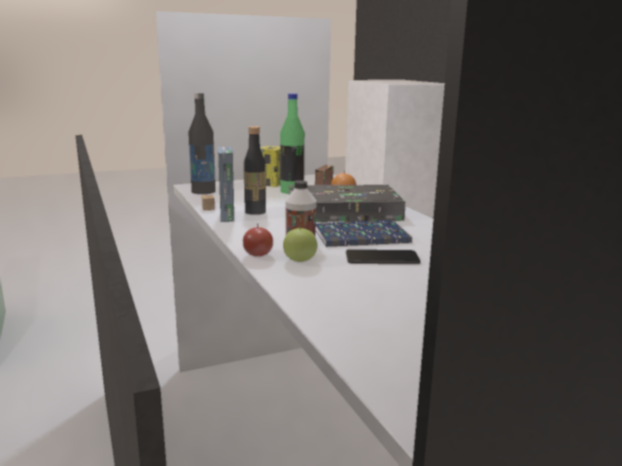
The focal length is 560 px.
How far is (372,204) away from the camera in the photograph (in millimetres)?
1444

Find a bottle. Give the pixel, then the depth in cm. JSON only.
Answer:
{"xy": [255, 176], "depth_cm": 146.7}

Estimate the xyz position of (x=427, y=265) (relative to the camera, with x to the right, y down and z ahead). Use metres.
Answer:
(0.241, 0.067, 1.159)

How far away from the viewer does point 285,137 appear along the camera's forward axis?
5.512 ft

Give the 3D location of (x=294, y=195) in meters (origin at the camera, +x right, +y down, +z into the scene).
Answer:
(-0.036, -0.083, 1.238)

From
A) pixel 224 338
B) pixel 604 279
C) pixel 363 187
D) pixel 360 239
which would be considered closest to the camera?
pixel 604 279

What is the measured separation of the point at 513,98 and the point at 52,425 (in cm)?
180.3

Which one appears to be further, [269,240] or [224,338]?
[224,338]

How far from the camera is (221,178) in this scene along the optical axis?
1.396 metres

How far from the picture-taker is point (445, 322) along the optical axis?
0.519 meters

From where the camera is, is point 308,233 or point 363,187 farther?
point 363,187

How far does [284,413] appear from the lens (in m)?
1.868

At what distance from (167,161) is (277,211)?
0.525 metres

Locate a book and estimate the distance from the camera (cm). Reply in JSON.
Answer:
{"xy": [362, 233], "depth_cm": 131.1}

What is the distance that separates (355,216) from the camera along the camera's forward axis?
1.450m

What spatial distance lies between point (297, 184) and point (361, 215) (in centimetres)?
27.3

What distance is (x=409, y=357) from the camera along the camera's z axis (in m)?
0.804

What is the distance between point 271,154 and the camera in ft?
5.860

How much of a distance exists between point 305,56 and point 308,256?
1.034 metres
